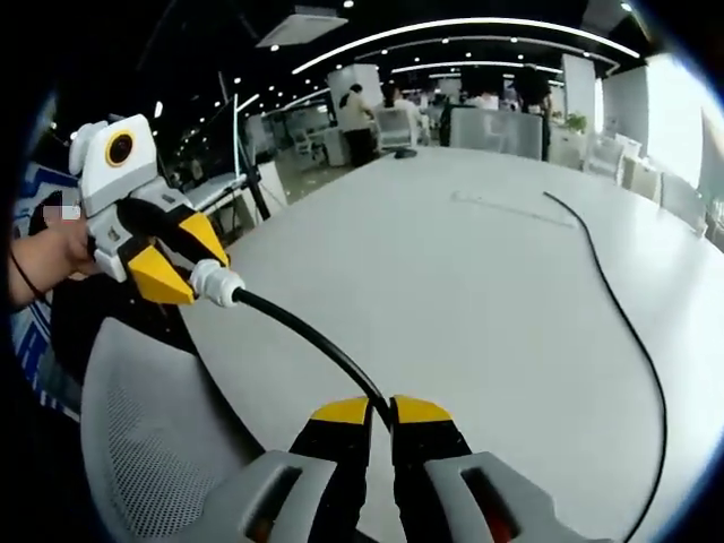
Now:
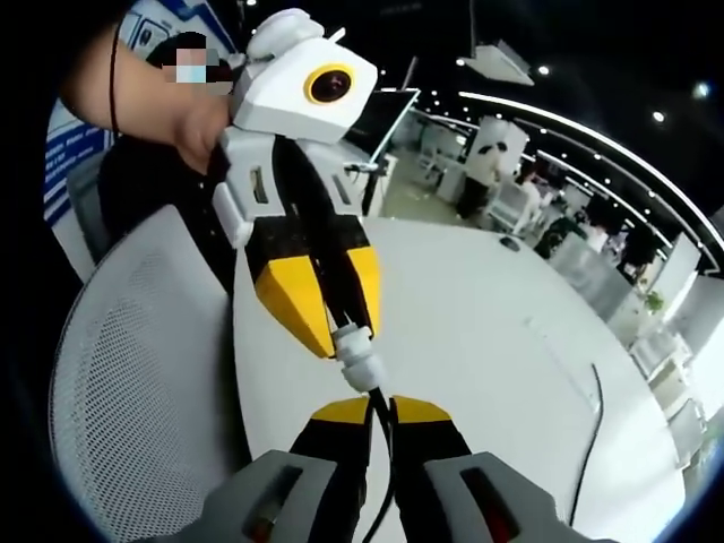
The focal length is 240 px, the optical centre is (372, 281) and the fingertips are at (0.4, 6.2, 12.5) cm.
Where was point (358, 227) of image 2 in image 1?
[185, 209]
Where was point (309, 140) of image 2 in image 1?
[136, 189]
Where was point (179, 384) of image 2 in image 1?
[192, 441]
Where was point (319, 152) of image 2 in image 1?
[146, 190]
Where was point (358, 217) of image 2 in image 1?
[185, 204]
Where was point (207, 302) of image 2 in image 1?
[180, 367]
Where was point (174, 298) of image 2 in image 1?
[149, 378]
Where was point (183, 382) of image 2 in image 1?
[195, 438]
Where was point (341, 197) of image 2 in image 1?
[168, 202]
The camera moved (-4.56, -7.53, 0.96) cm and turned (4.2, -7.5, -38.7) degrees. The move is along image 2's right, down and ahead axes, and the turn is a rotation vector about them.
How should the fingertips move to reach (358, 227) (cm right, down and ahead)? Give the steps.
In image 1: (185, 209)
Lens distortion: too large to triangulate
Estimated depth ~ 13.2 cm
Right of the camera = (x - centre x) * depth / focal length = (358 - 372) * 13.2 / 240 = -0.8 cm
Down from the camera = (y - centre y) * depth / focal length = (227 - 281) * 13.2 / 240 = -3.0 cm
Offset = (right, down, depth) - fingertips = (-0.8, -3.0, 13.2) - (0.4, 6.2, 12.5) = (-1.2, -9.2, 0.7) cm
Between the fingers? no
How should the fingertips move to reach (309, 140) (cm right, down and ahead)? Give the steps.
In image 1: (136, 189)
Lens distortion: too large to triangulate
Estimated depth ~ 13.2 cm
Right of the camera ~ -4.1 cm
Down from the camera ~ -9.1 cm
Offset = (right, down, depth) - fingertips = (-4.1, -9.1, 13.2) - (0.4, 6.2, 12.5) = (-4.5, -15.3, 0.7) cm
Between the fingers? no
